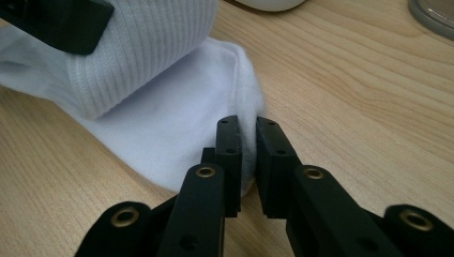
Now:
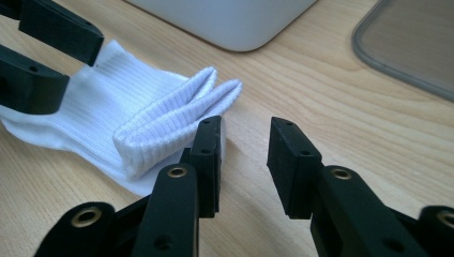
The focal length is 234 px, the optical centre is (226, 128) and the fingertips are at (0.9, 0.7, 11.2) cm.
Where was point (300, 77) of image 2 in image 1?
[346, 44]
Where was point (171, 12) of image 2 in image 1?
out of view
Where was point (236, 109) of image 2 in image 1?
[269, 80]
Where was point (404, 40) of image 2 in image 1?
out of view
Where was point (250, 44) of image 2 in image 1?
[281, 4]
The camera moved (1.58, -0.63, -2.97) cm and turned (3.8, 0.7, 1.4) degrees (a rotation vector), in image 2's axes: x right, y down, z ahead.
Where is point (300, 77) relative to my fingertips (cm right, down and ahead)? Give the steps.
Match in image 1: (346, 44)
Lens distortion: small
Without the rotation = (346, 44) rotated by (-3.8, -0.7, -1.4) degrees = (338, 59)
Parallax in x = 338 - 300 = 38 px
Pixels from centre = 338 - 226 = 112 px
Depth = (focal length · move right - pixels from centre · move ahead) / parallax = (234 · 1.58 - 112 · (-2.97)) / 38 = (369.72 - (-332.64)) / 38 = 702.36 / 38 = 18.5 cm
Right of the camera = (x - centre x) · depth / focal length = (300 - 226) · 18.5 / 234 = 5.9 cm
Down from the camera = (y - centre y) · depth / focal length = (77 - 128) · 18.5 / 234 = -4.0 cm
Offset = (right, down, depth) - fingertips = (5.9, -4.0, 18.5) - (0.9, 0.7, 11.2) = (5.0, -4.7, 7.3) cm
Between the fingers? no
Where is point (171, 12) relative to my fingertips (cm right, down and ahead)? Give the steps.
Match in image 1: out of view, so can't triangulate
Estimated depth ≈ 21.0 cm
Right of the camera = (x - centre x) · depth / focal length = (171 - 226) · 21.0 / 234 = -4.9 cm
Down from the camera = (y - centre y) · depth / focal length = (12 - 128) · 21.0 / 234 = -10.4 cm
Offset = (right, down, depth) - fingertips = (-4.9, -10.4, 21.0) - (0.9, 0.7, 11.2) = (-5.8, -11.1, 9.8) cm
Between the fingers? no
